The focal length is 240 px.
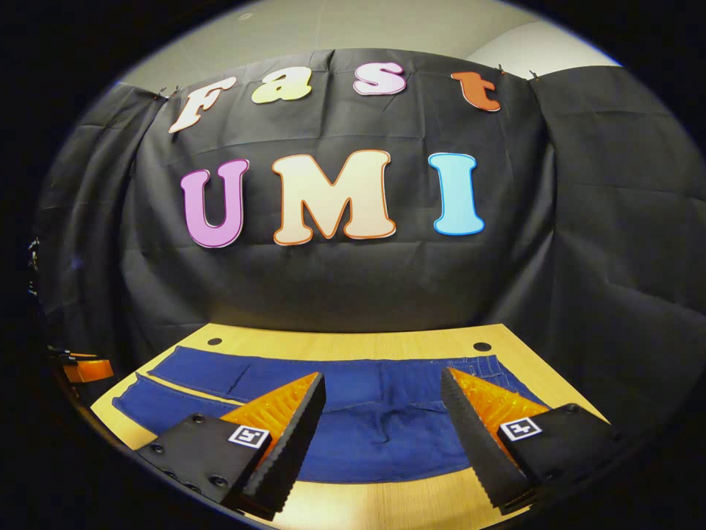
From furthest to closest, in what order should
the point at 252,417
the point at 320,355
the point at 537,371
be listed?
the point at 320,355 → the point at 537,371 → the point at 252,417

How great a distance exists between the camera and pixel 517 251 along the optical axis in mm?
698

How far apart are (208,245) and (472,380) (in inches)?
33.18

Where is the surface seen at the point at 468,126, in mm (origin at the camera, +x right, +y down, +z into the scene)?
(391, -573, 635)

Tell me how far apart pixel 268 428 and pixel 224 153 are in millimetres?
879

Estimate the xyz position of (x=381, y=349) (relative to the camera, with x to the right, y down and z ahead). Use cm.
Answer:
(7.7, 27.3, 63.3)

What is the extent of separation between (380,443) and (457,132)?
98.7 cm

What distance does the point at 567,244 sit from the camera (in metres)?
0.621

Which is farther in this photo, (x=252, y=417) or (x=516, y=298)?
(x=516, y=298)

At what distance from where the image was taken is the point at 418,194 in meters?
0.679

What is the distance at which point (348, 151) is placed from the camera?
65.9 centimetres

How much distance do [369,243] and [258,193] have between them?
0.402 meters

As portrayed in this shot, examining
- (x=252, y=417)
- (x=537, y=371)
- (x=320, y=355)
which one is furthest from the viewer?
(x=320, y=355)

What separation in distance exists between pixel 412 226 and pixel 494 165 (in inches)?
16.12

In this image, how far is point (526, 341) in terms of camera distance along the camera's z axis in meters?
0.751

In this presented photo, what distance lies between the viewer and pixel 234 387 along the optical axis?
1.459ft

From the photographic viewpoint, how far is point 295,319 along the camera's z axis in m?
0.768

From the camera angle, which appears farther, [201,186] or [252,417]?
[201,186]

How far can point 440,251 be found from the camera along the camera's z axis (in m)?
0.700

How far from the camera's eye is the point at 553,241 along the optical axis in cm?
68.6

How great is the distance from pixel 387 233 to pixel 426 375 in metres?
0.461

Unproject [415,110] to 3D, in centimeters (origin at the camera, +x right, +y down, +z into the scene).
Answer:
(19.5, -60.8, 63.2)

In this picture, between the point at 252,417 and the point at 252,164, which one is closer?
the point at 252,417
